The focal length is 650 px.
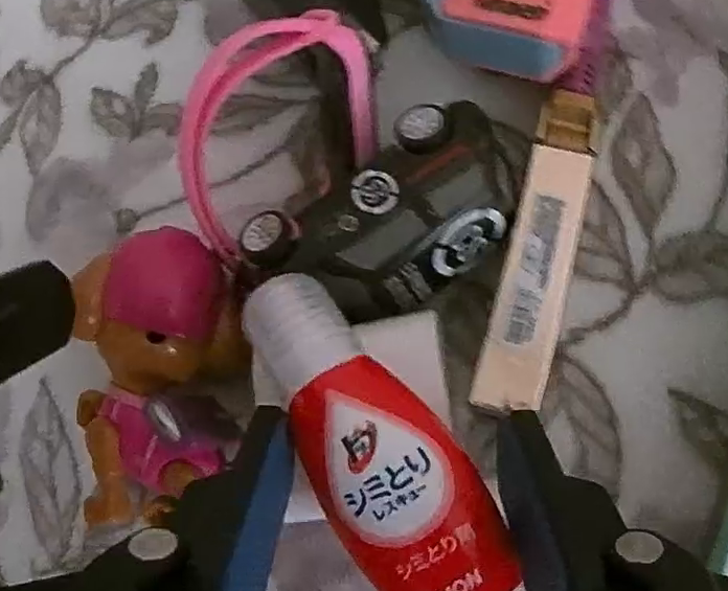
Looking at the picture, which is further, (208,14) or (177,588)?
(208,14)

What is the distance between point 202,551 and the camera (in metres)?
0.081

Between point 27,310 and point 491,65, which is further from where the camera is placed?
point 491,65

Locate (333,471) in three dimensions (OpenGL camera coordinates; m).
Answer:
(-0.005, -0.031, -0.109)

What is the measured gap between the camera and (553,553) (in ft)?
0.268

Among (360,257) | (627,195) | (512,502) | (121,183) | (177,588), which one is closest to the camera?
(177,588)

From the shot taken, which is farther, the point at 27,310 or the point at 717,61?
the point at 717,61

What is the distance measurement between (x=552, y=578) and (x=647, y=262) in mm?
95

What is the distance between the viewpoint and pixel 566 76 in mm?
147

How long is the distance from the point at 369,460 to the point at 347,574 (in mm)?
57

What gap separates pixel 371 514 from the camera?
0.105m

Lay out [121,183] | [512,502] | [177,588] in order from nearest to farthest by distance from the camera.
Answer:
[177,588] < [512,502] < [121,183]

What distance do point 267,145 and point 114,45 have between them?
8.5cm

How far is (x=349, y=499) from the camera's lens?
0.350 feet

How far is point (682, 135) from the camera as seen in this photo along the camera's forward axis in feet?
0.510

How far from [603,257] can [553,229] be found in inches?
0.94

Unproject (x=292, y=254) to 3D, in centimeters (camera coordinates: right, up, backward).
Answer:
(-1.6, 0.9, -13.9)

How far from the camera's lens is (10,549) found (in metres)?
0.167

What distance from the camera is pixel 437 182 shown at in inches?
5.28

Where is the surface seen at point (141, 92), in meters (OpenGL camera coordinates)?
(-0.076, 0.068, -0.203)

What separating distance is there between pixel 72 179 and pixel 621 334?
175mm

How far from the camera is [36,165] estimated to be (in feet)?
0.673

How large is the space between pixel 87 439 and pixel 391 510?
3.31 inches
